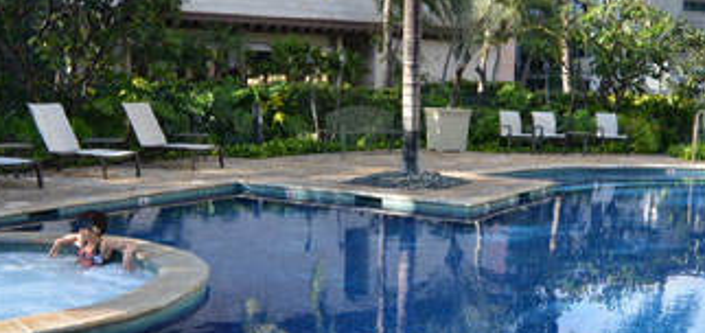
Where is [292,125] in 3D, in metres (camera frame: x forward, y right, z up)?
(17.78, -1.24, 0.82)

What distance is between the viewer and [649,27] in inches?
812

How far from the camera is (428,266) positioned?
7.94 meters

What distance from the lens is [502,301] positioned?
6.83 metres

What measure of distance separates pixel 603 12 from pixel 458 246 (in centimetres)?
1355

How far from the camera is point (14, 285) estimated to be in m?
6.58

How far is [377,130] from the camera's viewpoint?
1811cm

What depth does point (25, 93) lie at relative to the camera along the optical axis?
14042 millimetres

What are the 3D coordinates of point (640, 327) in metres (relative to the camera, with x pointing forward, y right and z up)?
(6.22, 2.02, -1.13)

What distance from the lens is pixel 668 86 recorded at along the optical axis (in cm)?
2225

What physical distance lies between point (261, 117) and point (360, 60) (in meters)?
12.0

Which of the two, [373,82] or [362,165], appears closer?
[362,165]

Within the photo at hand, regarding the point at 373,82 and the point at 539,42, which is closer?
the point at 539,42

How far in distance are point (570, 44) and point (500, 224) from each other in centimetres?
1260

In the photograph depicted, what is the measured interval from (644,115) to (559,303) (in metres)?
14.8

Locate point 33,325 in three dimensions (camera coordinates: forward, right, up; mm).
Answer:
(4831, -1802, -897)

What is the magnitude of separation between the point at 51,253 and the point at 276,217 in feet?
11.5

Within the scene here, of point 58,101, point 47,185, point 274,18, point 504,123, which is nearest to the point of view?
point 47,185

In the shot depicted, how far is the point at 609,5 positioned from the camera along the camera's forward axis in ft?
68.8

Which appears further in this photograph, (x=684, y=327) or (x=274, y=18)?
(x=274, y=18)

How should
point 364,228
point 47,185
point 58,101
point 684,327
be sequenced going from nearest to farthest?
1. point 684,327
2. point 364,228
3. point 47,185
4. point 58,101

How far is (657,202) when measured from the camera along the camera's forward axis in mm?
12933

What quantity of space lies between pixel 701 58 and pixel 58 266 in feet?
70.0
